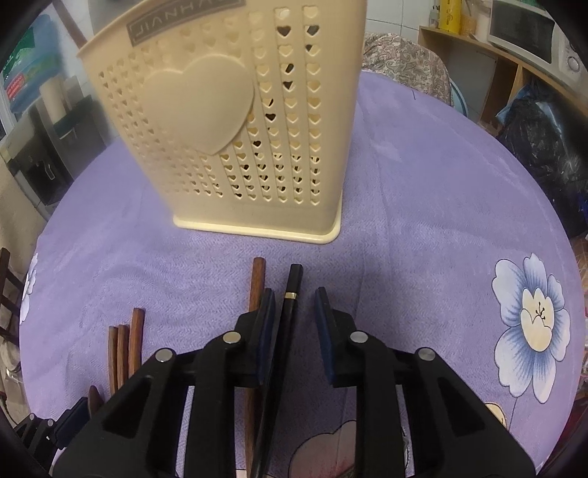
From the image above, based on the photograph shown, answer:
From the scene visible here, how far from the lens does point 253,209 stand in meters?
0.14

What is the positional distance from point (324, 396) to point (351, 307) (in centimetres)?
5.3

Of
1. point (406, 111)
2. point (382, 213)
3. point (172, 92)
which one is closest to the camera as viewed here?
point (172, 92)

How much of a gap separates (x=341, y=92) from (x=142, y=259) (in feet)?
0.57

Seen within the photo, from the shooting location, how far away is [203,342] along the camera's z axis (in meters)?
0.12

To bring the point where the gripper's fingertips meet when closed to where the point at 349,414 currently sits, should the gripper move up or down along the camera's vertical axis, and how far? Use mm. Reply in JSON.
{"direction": "down", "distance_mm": 55}

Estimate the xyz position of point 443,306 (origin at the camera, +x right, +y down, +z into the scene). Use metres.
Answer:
(0.094, 0.044, 0.116)

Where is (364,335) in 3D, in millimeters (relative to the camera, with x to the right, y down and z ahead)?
(26, 36, 76)

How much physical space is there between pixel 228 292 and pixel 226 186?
0.06 meters

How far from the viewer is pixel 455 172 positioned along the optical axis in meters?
0.18

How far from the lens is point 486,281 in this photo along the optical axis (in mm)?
119

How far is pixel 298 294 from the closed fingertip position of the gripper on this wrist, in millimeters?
4

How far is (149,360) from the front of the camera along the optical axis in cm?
6.0

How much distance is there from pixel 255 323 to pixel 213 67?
103mm

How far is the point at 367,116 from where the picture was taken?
0.25 m

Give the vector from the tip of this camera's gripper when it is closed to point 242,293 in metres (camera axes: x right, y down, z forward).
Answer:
(-0.032, -0.002, 0.003)

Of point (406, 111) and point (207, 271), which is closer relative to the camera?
point (207, 271)

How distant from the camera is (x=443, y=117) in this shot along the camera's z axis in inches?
9.95

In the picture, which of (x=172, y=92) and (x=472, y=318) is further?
(x=472, y=318)

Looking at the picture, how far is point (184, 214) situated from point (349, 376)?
15.0cm

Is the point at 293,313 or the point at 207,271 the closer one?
the point at 293,313

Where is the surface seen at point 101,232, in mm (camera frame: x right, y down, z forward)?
(-196, -5, 168)

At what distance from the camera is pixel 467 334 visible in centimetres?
10.2

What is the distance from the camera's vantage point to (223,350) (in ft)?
0.23

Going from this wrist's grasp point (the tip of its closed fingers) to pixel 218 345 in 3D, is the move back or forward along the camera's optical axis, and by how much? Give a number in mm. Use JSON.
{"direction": "back", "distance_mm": 57}

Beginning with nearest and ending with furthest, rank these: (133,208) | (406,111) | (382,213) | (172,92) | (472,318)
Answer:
(172,92), (472,318), (382,213), (133,208), (406,111)

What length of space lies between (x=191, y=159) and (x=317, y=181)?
6.8 cm
